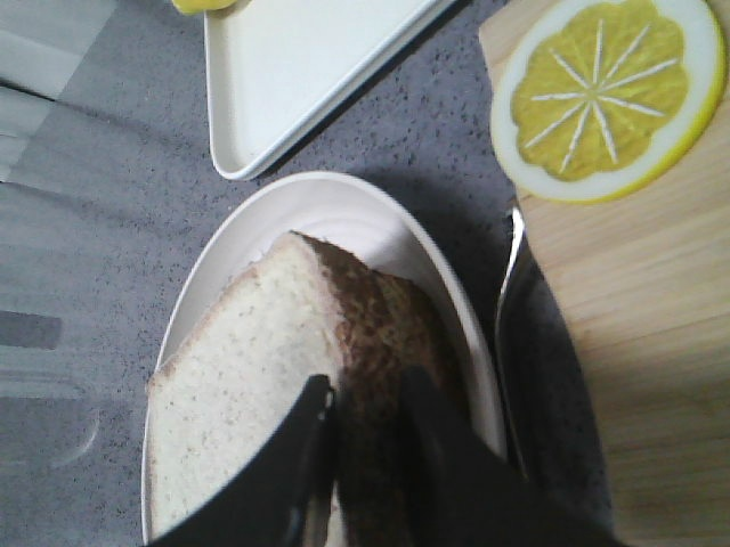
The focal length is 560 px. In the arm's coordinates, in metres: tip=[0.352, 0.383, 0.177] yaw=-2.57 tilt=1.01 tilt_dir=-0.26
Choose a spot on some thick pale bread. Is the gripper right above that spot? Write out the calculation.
Thick pale bread: pixel (308, 312)
Going straight down, the gripper lands at: (474, 417)
Error right in the image: about -0.019 m
Error up in the image: about 0.024 m
Image right, in the arm's axes = (cos(yaw), sin(yaw)) = (cos(-2.57), sin(-2.57)) = (-0.841, -0.541)
Image up, in the arm's axes = (-sin(yaw), cos(yaw)) = (0.541, -0.841)
Move = error right * image right + error up * image up = -0.019 * (-0.841, -0.541) + 0.024 * (0.541, -0.841) = (0.029, -0.010) m
Goal = tip + move = (0.352, 0.383) + (0.029, -0.010) = (0.381, 0.373) m
Length of the move = sqrt(0.029^2 + (-0.010)^2) = 0.031 m
Lined up (within 0.02 m)? 0.031 >= 0.02, so no
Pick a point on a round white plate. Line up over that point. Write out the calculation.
Round white plate: pixel (335, 207)
Going straight down, the gripper lands at: (474, 417)
Error right in the image: about -0.065 m
Error up in the image: about 0.081 m
Image right, in the arm's axes = (cos(yaw), sin(yaw)) = (cos(-2.57), sin(-2.57)) = (-0.841, -0.541)
Image up, in the arm's axes = (-sin(yaw), cos(yaw)) = (0.541, -0.841)
Move = error right * image right + error up * image up = -0.065 * (-0.841, -0.541) + 0.081 * (0.541, -0.841) = (0.098, -0.033) m
Goal = tip + move = (0.352, 0.383) + (0.098, -0.033) = (0.450, 0.350) m
Length of the move = sqrt(0.098^2 + (-0.033)^2) = 0.103 m
Lined up before moving (within 0.02 m)? 0.103 >= 0.02, so no
